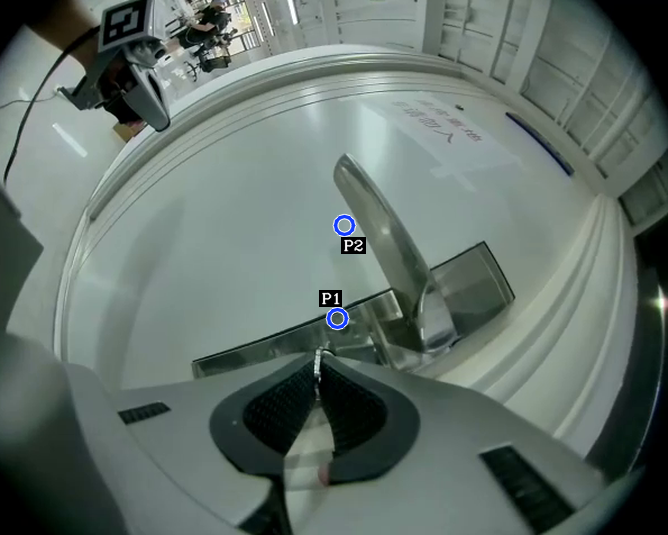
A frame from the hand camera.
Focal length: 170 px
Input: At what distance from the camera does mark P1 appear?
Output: 137 mm.
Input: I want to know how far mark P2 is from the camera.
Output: 173 mm.
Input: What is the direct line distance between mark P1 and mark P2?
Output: 94 mm.
